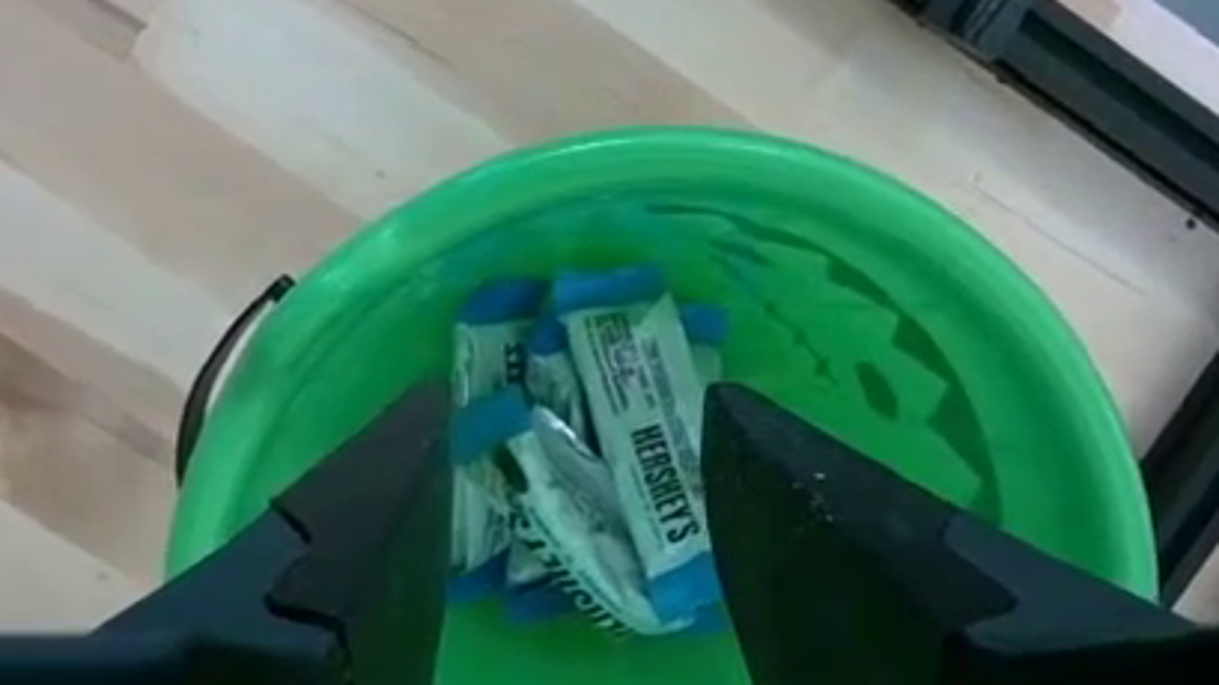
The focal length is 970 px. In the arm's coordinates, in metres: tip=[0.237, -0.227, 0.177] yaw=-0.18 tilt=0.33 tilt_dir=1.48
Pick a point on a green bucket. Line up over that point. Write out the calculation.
Green bucket: at (895, 335)
Where the gripper would land: (569, 325)
Offset right in the picture ≈ 0.064 m
Offset up in the picture ≈ 0.004 m
Picture right, in the arm's axes = (cos(yaw), sin(yaw)) = (cos(-0.18), sin(-0.18)) = (0.984, -0.179)
Picture up, in the arm's axes = (-sin(yaw), cos(yaw)) = (0.179, 0.984)
Move = offset right × picture right + offset up × picture up = 0.064 × (0.984, -0.179) + 0.004 × (0.179, 0.984) = (0.064, -0.008) m
Target = tip + move = (0.237, -0.227) + (0.064, -0.008) = (0.301, -0.235) m
Length of the move = √(0.064² + (-0.008)²) = 0.064 m
Lined up already (within 0.02 m)? 0.064 ≥ 0.02, so no
